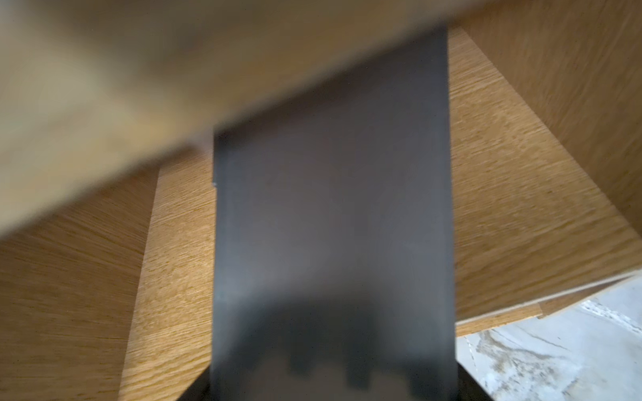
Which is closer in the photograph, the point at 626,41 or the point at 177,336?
the point at 626,41

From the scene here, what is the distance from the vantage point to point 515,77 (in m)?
0.156

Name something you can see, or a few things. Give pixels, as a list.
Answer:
- black pencil case [332, 241]

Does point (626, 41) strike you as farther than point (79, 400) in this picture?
No

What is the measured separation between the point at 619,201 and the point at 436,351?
0.372 ft

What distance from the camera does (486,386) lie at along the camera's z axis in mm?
236

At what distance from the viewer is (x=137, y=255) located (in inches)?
9.04

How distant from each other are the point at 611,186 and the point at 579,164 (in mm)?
18

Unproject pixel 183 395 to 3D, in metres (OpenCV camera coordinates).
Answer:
(-0.034, 0.045, 0.067)

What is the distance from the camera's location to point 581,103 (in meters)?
0.113

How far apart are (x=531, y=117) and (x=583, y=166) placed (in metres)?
0.040

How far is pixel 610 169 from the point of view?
10.7 cm

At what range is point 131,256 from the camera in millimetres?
226

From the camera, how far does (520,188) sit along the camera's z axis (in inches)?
5.34

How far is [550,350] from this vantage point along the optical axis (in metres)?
0.230

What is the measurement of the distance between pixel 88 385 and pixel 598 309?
1.333ft

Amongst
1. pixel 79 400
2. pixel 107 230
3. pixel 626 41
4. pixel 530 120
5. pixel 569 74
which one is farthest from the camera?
pixel 107 230

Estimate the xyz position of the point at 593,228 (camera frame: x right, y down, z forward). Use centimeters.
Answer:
(12.3, 1.2, 11.4)
